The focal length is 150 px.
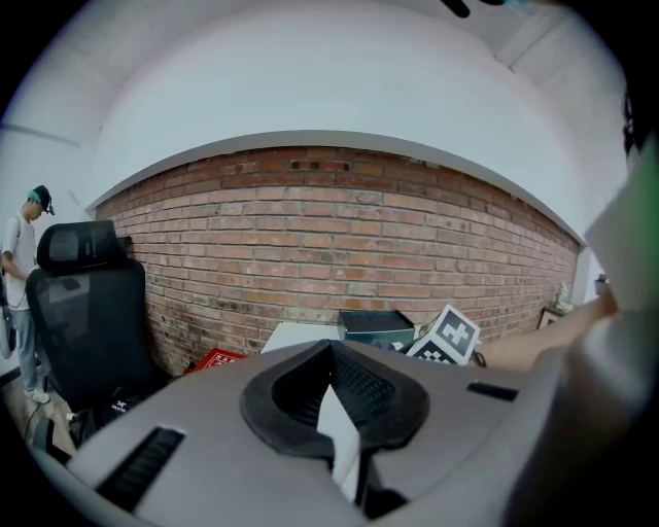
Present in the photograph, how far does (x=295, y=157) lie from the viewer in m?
0.532

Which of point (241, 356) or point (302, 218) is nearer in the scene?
point (302, 218)

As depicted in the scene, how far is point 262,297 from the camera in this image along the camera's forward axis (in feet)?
1.982

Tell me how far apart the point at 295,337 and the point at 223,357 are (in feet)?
1.428

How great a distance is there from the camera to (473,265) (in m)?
0.569

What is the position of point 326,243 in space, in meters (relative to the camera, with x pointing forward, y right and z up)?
(0.572, -0.009, 0.076)

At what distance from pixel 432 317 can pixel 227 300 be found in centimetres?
92.3

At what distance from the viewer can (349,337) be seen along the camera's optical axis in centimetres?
44.2

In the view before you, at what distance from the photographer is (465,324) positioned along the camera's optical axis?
16.7 centimetres

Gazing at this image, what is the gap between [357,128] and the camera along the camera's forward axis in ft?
1.262

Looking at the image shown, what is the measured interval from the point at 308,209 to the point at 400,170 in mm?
395

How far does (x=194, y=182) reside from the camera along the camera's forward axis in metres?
0.547

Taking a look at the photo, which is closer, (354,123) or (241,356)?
(354,123)

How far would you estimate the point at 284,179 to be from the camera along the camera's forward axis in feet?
1.788

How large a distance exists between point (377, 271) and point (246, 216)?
1.838ft

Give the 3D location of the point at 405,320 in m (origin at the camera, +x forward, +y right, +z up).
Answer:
(0.516, 0.277, -0.208)

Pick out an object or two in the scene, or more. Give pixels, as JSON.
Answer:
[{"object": "person", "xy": [20, 267]}]

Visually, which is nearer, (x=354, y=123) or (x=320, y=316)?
(x=354, y=123)
